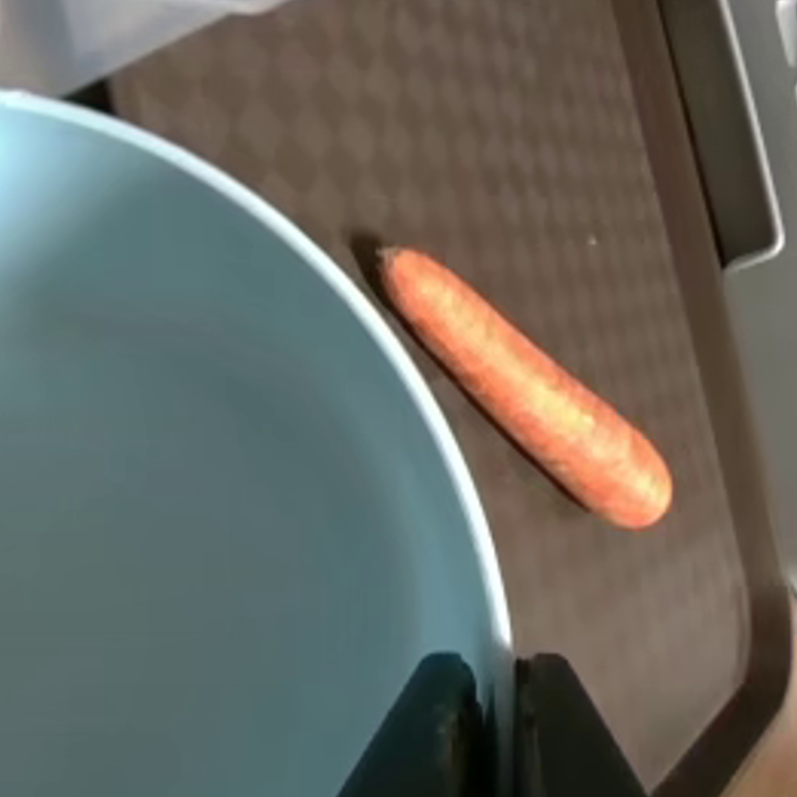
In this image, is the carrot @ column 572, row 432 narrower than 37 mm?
yes
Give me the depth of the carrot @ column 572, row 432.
I'd say 28.6 cm.
